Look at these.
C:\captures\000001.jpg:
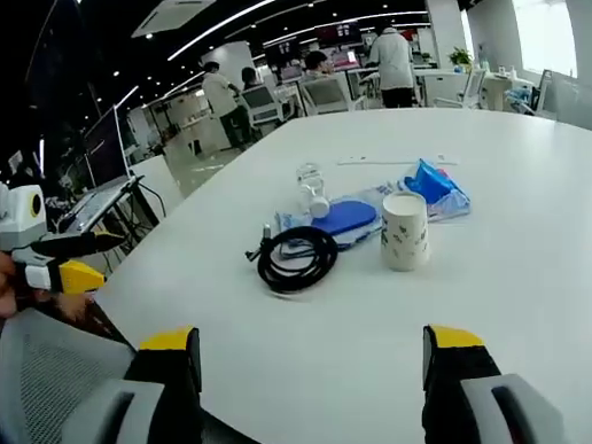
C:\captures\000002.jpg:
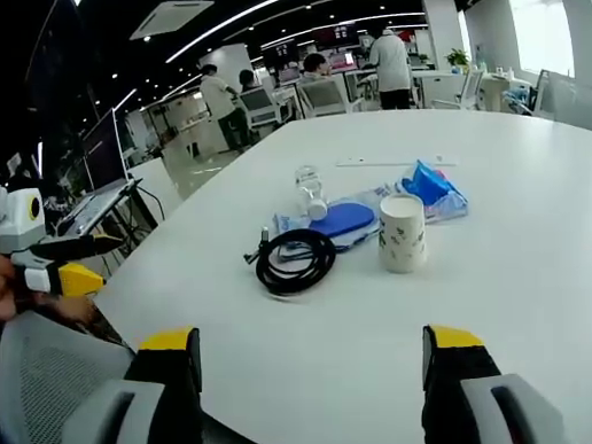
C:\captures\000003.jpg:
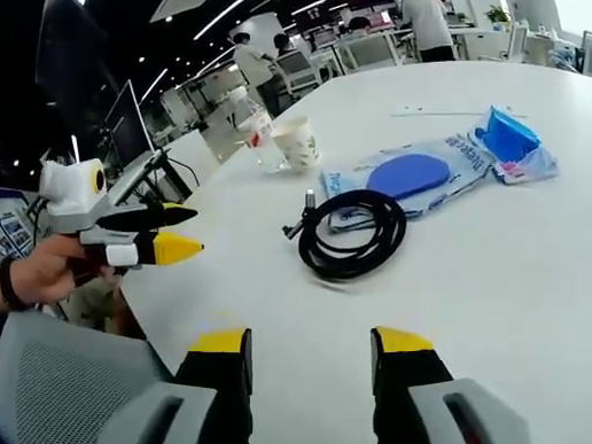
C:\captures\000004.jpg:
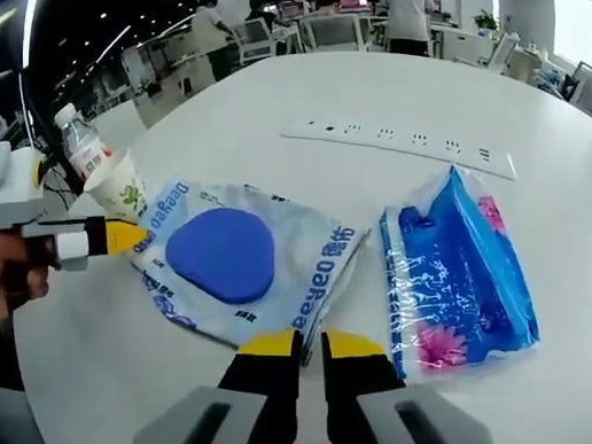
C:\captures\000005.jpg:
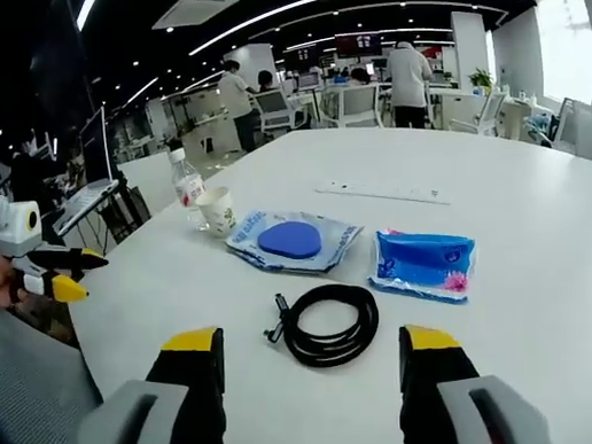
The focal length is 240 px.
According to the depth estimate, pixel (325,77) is 3.18 m from the camera.
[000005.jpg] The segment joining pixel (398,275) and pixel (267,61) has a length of 5.97 m.
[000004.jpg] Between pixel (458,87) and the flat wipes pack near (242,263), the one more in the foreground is the flat wipes pack near (242,263).
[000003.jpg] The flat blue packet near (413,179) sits 0.26 m from the camera.
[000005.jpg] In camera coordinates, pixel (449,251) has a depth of 0.25 m.
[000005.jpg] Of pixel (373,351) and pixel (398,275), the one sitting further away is pixel (398,275).
